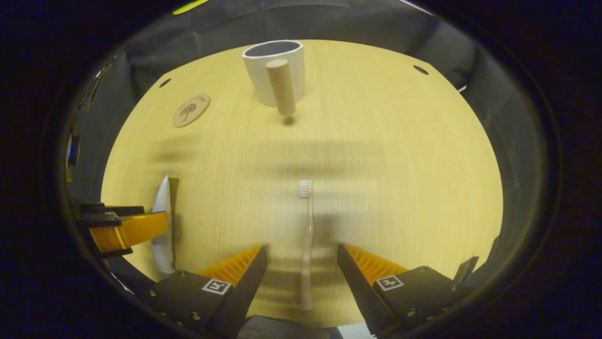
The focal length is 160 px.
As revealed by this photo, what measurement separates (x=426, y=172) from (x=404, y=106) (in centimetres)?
13.8

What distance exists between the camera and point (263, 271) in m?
0.120

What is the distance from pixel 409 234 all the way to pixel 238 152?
24.1cm

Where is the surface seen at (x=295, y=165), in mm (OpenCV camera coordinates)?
(-7, -6, 184)

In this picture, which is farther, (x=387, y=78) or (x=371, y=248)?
(x=387, y=78)

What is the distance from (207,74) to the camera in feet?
0.961

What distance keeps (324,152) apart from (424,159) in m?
0.147

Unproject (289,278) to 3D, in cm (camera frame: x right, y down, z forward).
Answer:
(-1.2, 13.1, 13.4)

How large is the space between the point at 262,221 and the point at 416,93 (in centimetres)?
38.5

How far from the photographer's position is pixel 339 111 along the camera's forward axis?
0.214 meters

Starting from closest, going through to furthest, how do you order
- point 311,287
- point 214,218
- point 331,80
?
point 311,287 → point 214,218 → point 331,80

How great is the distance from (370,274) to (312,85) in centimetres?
29.3

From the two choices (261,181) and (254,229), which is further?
(261,181)

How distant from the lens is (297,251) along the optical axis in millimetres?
146

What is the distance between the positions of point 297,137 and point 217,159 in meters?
0.111

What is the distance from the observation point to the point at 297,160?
0.186 m

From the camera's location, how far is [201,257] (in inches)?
5.59

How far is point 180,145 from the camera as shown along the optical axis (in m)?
0.206

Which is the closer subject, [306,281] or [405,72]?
[306,281]

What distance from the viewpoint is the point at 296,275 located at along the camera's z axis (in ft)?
0.443

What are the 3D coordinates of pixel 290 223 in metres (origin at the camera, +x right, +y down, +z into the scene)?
(-0.011, 0.063, 0.159)

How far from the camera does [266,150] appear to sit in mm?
193

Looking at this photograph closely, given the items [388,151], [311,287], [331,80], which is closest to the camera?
[311,287]
